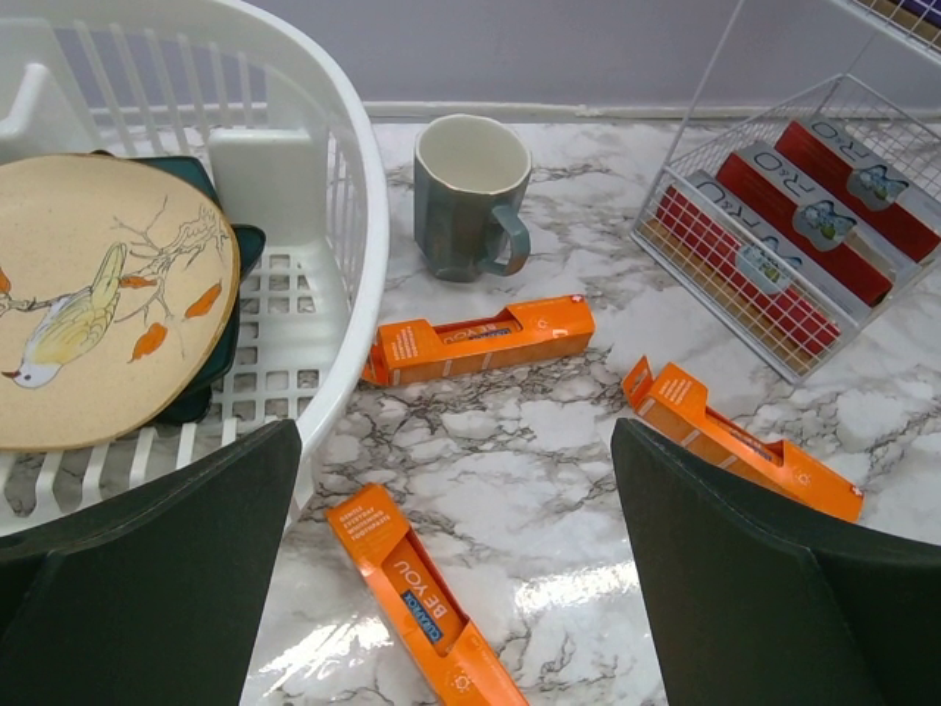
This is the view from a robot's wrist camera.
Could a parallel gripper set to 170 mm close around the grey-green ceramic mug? Yep
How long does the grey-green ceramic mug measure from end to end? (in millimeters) 121 mm
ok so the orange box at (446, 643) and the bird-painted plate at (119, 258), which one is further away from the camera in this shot The bird-painted plate
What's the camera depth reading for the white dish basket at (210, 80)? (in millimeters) 415 mm
